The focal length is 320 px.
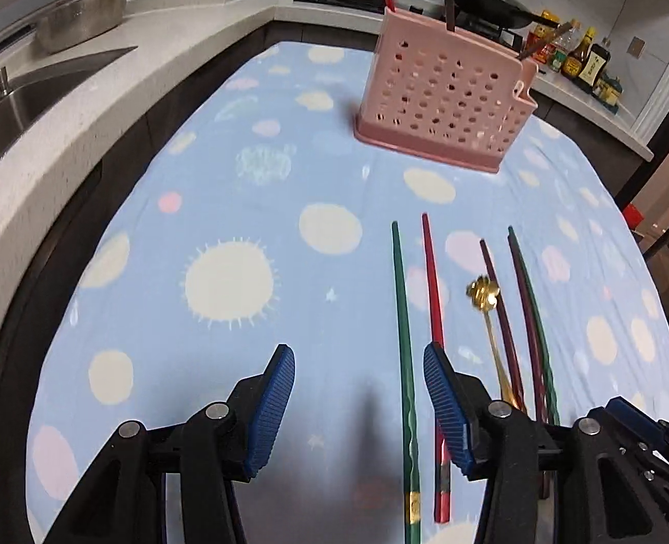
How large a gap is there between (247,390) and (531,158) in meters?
0.49

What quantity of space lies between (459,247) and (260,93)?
30.3 cm

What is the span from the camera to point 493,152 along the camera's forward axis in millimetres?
318

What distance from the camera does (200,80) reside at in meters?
0.38

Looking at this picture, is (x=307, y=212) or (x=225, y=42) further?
(x=225, y=42)

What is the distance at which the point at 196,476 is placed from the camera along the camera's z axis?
2.11 inches

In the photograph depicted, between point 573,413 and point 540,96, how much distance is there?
0.85m

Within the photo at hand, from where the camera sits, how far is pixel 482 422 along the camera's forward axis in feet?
0.23

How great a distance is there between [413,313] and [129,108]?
0.33 meters

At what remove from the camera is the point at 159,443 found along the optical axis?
6.9 cm

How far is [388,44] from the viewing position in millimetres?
230

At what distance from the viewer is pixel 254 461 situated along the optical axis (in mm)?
68

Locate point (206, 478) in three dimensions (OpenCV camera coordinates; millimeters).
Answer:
(-29, 45, 54)

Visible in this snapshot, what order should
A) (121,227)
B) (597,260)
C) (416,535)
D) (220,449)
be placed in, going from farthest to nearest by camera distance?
(597,260) → (121,227) → (416,535) → (220,449)

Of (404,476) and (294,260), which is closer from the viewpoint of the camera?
(404,476)

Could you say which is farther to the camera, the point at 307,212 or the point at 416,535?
the point at 307,212

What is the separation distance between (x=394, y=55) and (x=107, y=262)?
296mm

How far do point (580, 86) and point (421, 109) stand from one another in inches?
44.71

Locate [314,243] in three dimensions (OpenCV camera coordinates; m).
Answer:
(-0.015, -0.020, 0.230)

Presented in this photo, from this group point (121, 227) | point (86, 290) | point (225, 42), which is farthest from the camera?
point (225, 42)

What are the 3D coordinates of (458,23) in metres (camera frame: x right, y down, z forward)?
(0.391, -0.821, 0.746)

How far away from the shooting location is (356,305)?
0.21 meters

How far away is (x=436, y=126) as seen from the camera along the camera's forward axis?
0.29 m
